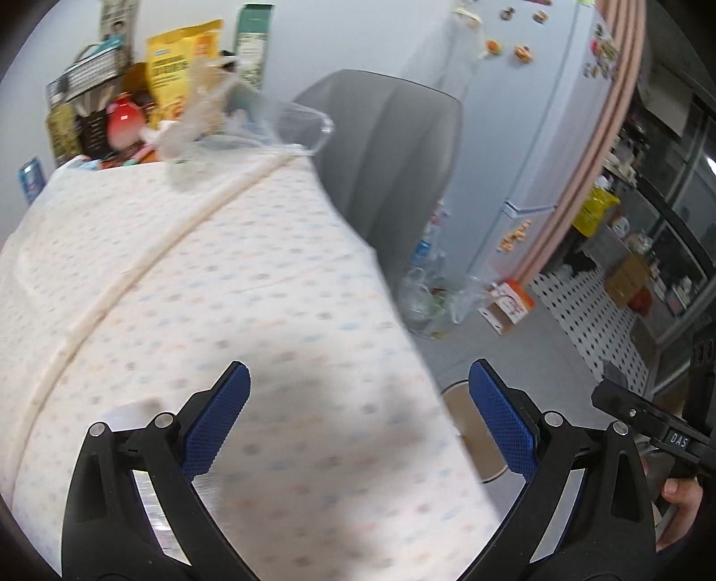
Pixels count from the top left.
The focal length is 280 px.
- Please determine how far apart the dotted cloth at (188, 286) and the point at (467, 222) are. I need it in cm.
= 104.4
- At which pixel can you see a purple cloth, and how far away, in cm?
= Purple cloth not visible.
